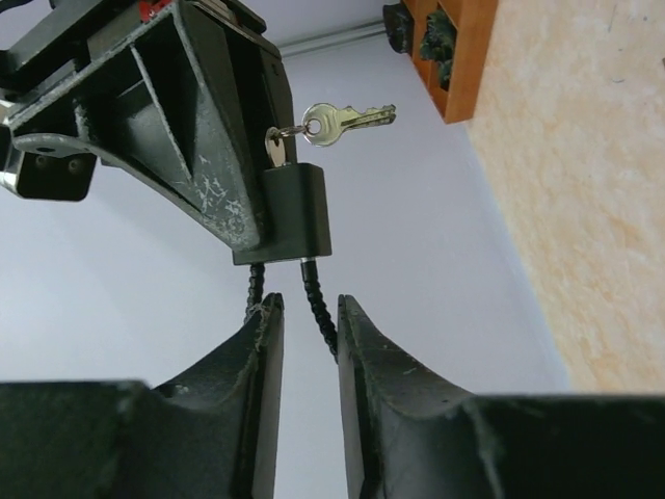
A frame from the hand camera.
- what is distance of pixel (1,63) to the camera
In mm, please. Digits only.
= 163
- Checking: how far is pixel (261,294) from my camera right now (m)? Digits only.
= 0.154
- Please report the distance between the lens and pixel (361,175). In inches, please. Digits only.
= 32.5
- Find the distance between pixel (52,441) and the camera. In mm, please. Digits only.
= 30
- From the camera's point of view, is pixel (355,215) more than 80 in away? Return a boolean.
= False
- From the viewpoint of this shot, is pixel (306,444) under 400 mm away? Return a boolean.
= False
